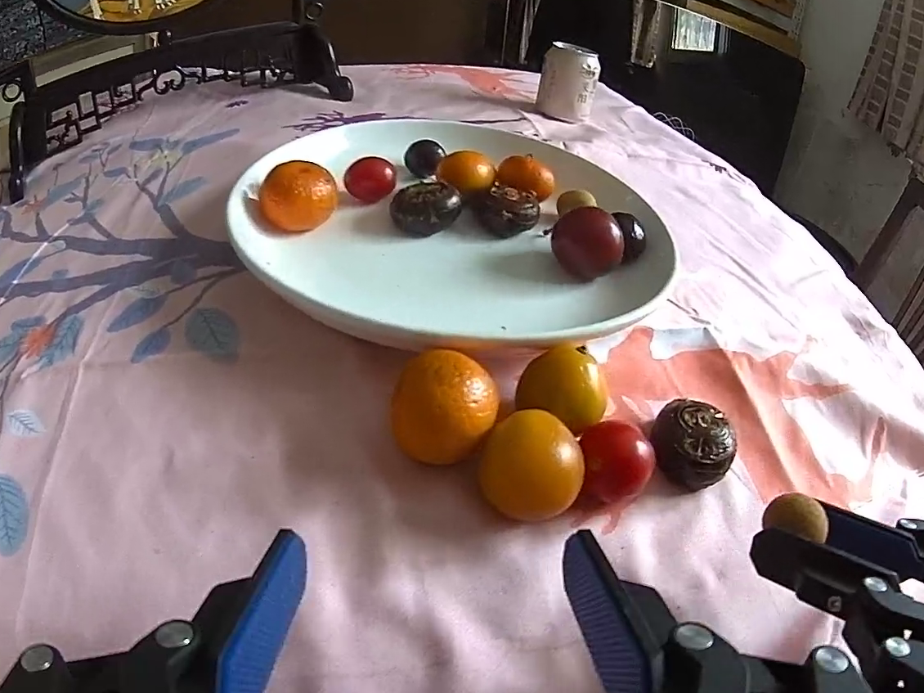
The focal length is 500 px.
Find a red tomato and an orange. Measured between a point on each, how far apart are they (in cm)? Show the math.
Red tomato: at (616, 451), depth ≈ 17.0 cm
Orange: at (443, 399), depth ≈ 16.7 cm
Gap in the image plane ≈ 6.4 cm
Depth gap = 17.0 - 16.7 = 0.3 cm
Distance = √(gap in the image plane² + depth gap²) = √(6.4² + 0.3²) = 6.4 cm
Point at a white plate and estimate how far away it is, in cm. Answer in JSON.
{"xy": [466, 288], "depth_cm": 25.2}
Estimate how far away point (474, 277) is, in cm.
25.8
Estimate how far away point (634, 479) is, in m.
0.169
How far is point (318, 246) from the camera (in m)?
0.263
